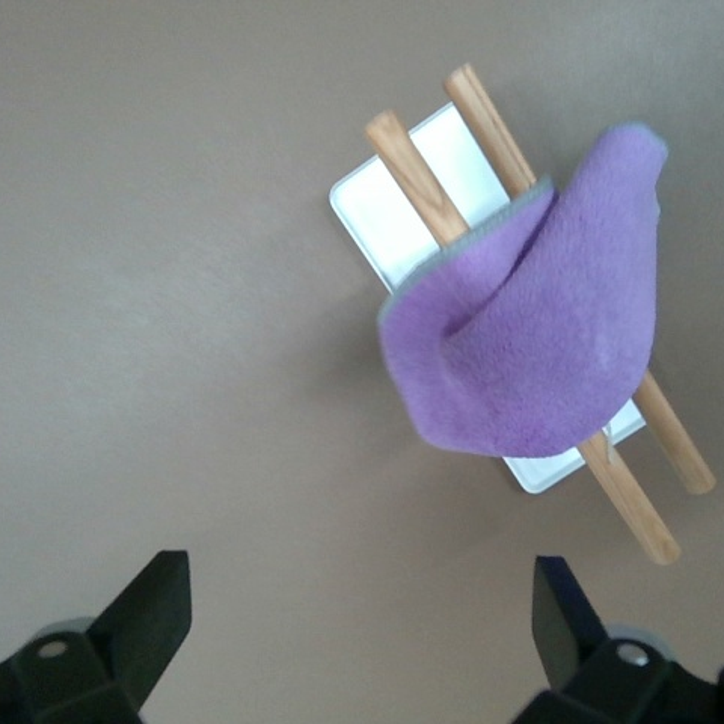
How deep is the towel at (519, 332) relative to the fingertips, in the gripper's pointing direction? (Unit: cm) 8.0 cm
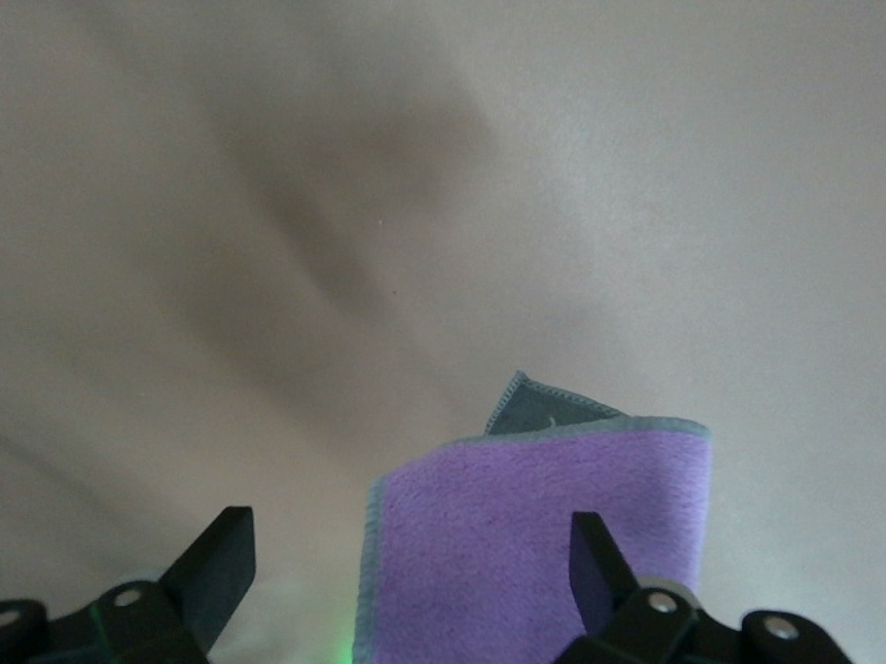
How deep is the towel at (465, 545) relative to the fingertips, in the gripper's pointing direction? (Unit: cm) 2.6 cm
